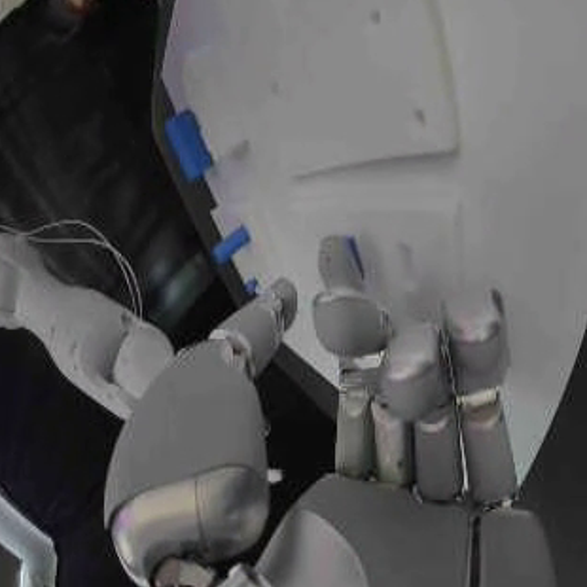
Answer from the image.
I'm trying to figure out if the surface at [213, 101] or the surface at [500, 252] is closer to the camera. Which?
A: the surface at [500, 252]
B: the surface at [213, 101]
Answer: A: the surface at [500, 252]
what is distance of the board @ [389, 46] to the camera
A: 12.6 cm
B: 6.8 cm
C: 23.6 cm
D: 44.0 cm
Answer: B: 6.8 cm
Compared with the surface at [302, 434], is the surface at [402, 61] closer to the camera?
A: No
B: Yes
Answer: B: Yes
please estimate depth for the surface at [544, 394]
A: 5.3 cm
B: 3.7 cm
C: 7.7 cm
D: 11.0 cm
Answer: C: 7.7 cm
